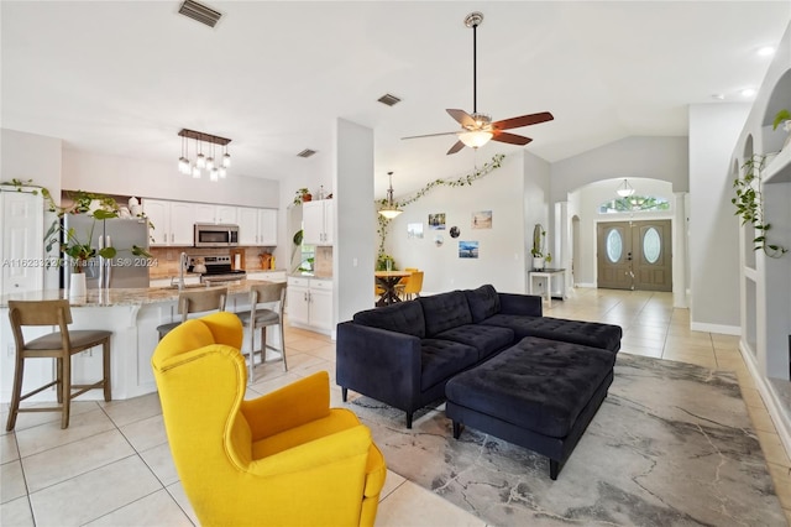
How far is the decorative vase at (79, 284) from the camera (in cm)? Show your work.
Edge pixels: (78, 272), (78, 298)
True size ≈ 23.5 cm
Size in pixels = 298 - 272 = 26 px
Focal length ≈ 360 px
Depth = focal length × true size / size in pixels = 360 × 23.5 / 26 = 325.4 cm
